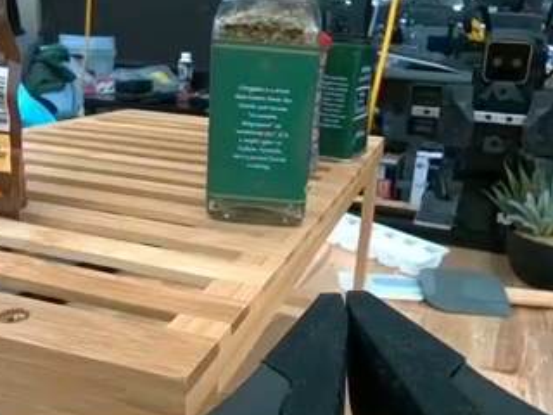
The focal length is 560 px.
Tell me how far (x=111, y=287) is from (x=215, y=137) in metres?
0.08

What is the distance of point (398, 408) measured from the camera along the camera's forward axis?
0.07 m

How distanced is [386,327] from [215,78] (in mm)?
174

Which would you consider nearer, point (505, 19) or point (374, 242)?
point (505, 19)

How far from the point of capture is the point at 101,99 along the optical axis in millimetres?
2596

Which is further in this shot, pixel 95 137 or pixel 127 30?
pixel 127 30

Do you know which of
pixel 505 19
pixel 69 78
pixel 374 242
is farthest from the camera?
pixel 69 78

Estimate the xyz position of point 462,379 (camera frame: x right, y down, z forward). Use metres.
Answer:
(0.023, 0.021, 0.067)

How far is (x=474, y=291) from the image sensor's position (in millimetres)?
597

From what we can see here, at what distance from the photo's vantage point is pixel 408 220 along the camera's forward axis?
2.653ft

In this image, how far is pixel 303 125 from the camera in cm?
24.1

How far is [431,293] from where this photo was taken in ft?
1.95

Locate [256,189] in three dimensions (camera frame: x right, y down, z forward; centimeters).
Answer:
(-0.9, -0.8, 25.0)

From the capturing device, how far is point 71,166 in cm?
35.7

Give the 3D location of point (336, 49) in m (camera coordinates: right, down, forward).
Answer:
(0.040, -0.105, 0.376)

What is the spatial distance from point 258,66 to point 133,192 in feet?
0.38

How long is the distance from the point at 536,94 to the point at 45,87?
132.4 cm

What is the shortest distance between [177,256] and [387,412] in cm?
15.7

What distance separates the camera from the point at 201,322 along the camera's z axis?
0.554ft

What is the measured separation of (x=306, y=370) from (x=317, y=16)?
0.20 metres

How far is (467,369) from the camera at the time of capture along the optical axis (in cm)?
7.1

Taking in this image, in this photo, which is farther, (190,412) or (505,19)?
(505,19)

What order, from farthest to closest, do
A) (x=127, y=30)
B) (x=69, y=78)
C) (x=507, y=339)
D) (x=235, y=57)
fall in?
(x=127, y=30) → (x=69, y=78) → (x=507, y=339) → (x=235, y=57)
